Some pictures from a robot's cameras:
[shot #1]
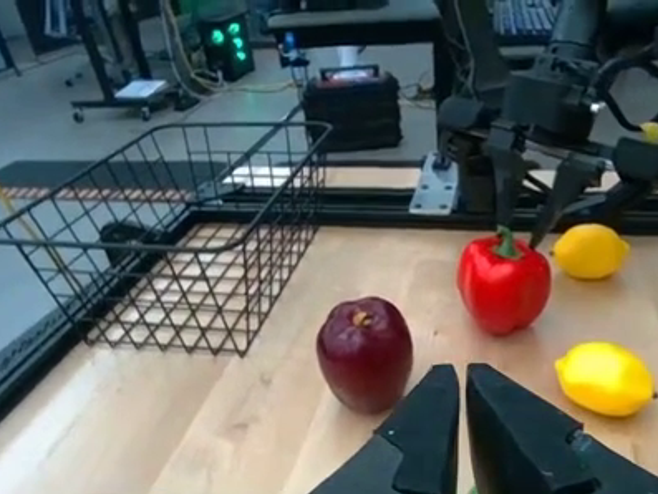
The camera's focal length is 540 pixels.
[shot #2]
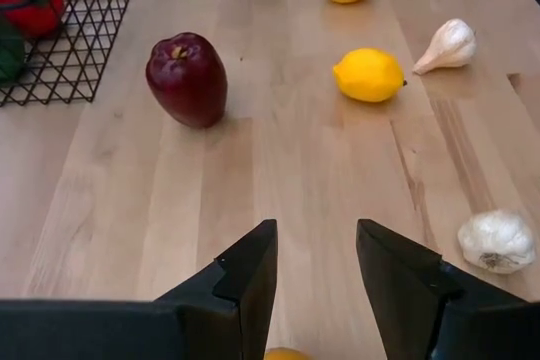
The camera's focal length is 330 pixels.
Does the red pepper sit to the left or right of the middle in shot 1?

right

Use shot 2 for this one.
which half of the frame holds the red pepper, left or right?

left

